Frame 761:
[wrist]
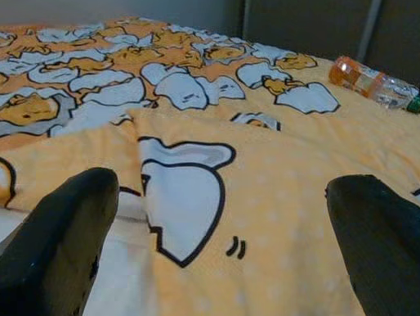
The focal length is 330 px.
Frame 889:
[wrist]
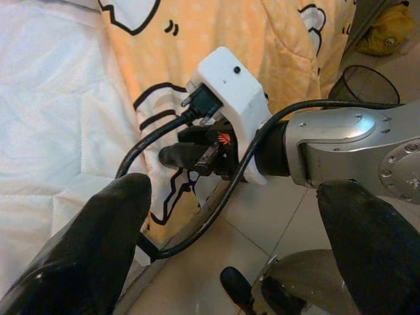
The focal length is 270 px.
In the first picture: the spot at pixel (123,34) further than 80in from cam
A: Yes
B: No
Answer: B
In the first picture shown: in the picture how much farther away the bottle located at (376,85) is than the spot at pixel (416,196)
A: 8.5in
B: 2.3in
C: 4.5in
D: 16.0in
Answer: A
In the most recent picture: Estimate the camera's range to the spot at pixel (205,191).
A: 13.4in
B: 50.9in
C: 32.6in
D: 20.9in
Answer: A
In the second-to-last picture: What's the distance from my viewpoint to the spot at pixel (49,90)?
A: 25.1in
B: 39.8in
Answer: A
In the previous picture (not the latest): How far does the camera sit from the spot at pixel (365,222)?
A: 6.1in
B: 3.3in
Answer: B
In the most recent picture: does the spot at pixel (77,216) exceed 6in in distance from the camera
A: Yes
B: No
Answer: B
